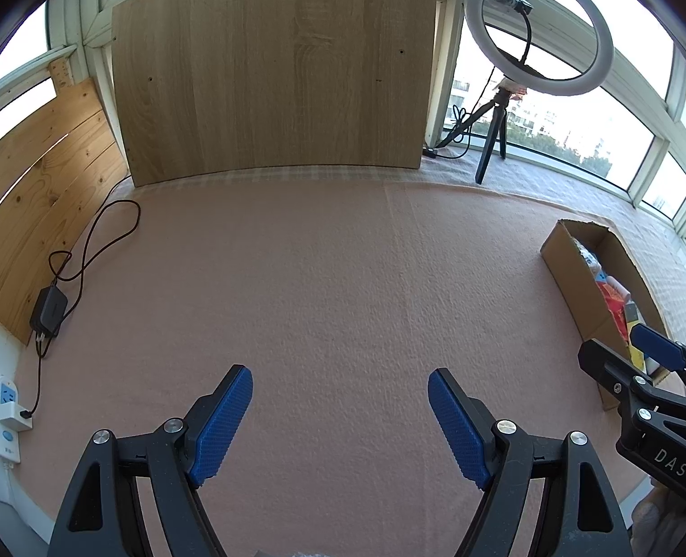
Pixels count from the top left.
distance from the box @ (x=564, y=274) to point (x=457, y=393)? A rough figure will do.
My estimate is 33 cm.
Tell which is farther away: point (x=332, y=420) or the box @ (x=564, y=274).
The box @ (x=564, y=274) is deeper.
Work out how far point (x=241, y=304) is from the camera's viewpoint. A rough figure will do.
It's roughly 27 cm from the lens.
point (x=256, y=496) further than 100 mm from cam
yep
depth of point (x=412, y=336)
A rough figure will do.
Maybe 25 cm.
